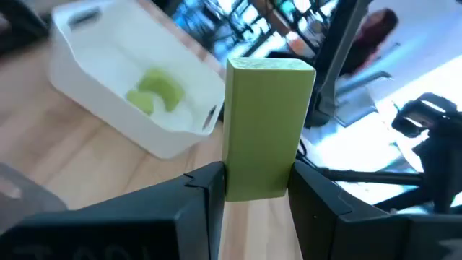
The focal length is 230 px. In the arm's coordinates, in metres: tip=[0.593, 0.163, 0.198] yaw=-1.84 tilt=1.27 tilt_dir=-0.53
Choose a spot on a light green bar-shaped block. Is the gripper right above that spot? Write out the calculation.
Light green bar-shaped block: at (266, 128)
Spot straight below the gripper: (254, 173)
Offset right in the picture ≈ -0.016 m (measured in the arm's xy plane; from this camera angle, the point appears right of the landing spot)
Offset up in the picture ≈ 0.000 m
Picture right, in the arm's axes = (cos(yaw), sin(yaw)) = (cos(-1.84), sin(-1.84)) = (-0.266, -0.964)
Picture up, in the arm's axes = (-sin(yaw), cos(yaw)) = (0.964, -0.266)
Move = offset right · picture right + offset up · picture up = -0.016 · (-0.266, -0.964) + 0.000 · (0.964, -0.266) = (0.004, 0.015) m
New position = tip + move = (0.593, 0.163) + (0.004, 0.015) = (0.597, 0.178) m
Distance to move = √(0.004² + 0.015²) = 0.016 m
Lined up (within 0.02 m)? 0.016 < 0.02, so yes
